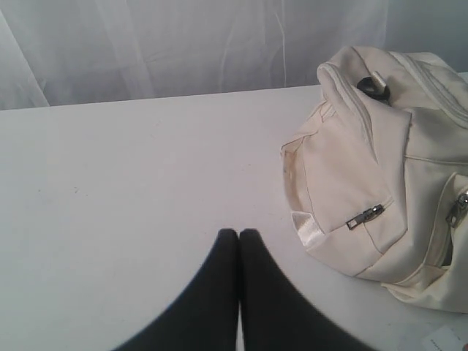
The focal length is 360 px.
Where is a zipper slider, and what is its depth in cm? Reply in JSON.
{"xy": [374, 211], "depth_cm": 37.2}
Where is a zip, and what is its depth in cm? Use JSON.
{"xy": [457, 115], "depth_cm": 28.9}
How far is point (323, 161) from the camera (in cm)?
47.3
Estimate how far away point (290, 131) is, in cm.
65.4
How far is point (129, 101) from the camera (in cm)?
80.3
